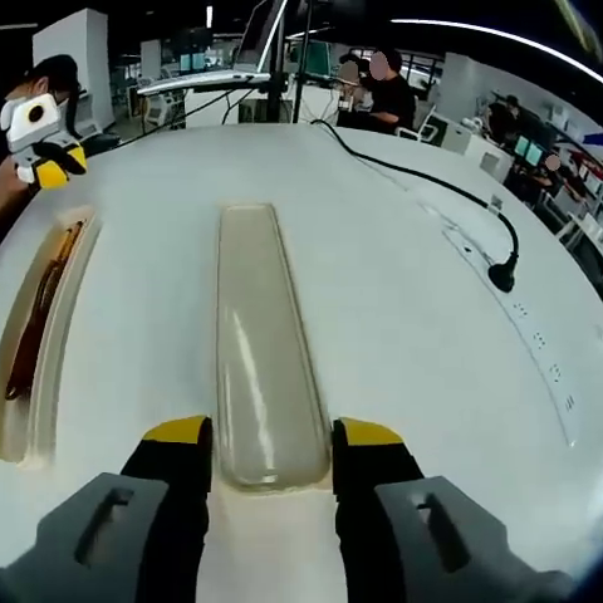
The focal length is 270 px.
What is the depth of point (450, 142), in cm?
215.4
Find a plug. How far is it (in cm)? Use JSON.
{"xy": [500, 270], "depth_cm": 21.1}
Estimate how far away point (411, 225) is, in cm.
26.4
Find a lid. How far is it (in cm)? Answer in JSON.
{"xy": [266, 339], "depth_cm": 14.8}
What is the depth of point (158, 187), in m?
0.277
